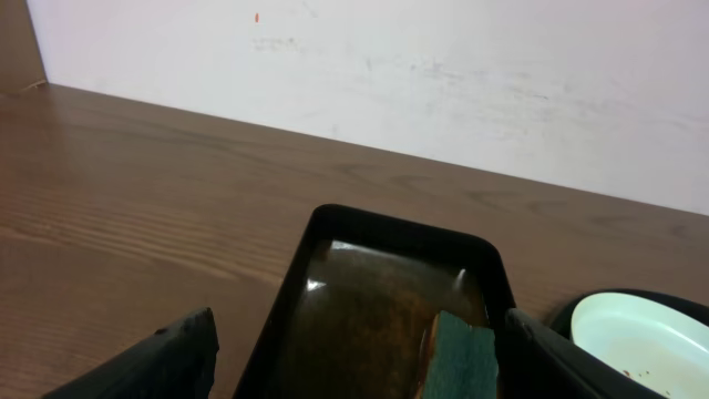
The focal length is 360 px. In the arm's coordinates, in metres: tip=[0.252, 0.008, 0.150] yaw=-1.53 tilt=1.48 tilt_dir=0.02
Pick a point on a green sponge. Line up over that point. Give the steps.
Green sponge: at (459, 361)
Going straight down, the gripper lands: below the picture
Offset right in the picture ≈ 0.098 m
Offset up in the picture ≈ 0.090 m
Picture right, in the arm's axes = (cos(yaw), sin(yaw)) = (cos(-1.53), sin(-1.53)) = (0.041, -0.999)
Picture up, in the arm's axes = (-sin(yaw), cos(yaw)) = (0.999, 0.041)
Move = offset right × picture right + offset up × picture up = 0.098 × (0.041, -0.999) + 0.090 × (0.999, 0.041) = (0.094, -0.094) m
Target = tip + move = (0.252, 0.008) + (0.094, -0.094) = (0.346, -0.086) m
Length of the move = √(0.094² + (-0.094)²) = 0.133 m
Lined up before moving (within 0.02 m)? 0.133 ≥ 0.02, so no
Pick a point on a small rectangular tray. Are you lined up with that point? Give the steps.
Small rectangular tray: at (384, 270)
Going straight down, the gripper lands: below the picture
Offset right in the picture ≈ 0.059 m
Offset up in the picture ≈ 0.207 m
Picture right, in the arm's axes = (cos(yaw), sin(yaw)) = (cos(-1.53), sin(-1.53)) = (0.041, -0.999)
Picture up, in the arm's axes = (-sin(yaw), cos(yaw)) = (0.999, 0.041)
Move = offset right × picture right + offset up × picture up = 0.059 × (0.041, -0.999) + 0.207 × (0.999, 0.041) = (0.209, -0.050) m
Target = tip + move = (0.252, 0.008) + (0.209, -0.050) = (0.461, -0.042) m
Length of the move = √(0.209² + (-0.050)²) = 0.215 m
Lined up (within 0.02 m)? 0.215 ≥ 0.02, so no
